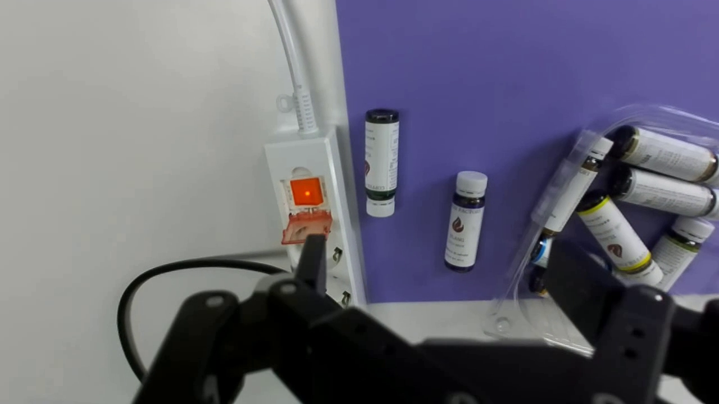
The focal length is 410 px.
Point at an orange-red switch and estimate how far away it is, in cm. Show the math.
Pixel: (305, 187)
Edges: (292, 194), (321, 190)
Apparent size = sqrt((321 - 292)^2 + (194 - 190)^2) = 29 px
True size ≈ 2.1 cm
Distance = focal length * true size / apparent size = 410 * 2.1 / 29 = 29.7 cm
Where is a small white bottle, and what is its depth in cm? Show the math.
Pixel: (468, 200)
Edges: (458, 271), (473, 171)
Apparent size = sqrt((473 - 458)^2 + (271 - 171)^2) = 101 px
True size ≈ 8.0 cm
Distance = focal length * true size / apparent size = 410 * 8.0 / 101 = 32.5 cm
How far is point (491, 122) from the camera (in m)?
0.300
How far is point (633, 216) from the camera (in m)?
0.315
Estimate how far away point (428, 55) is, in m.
0.286
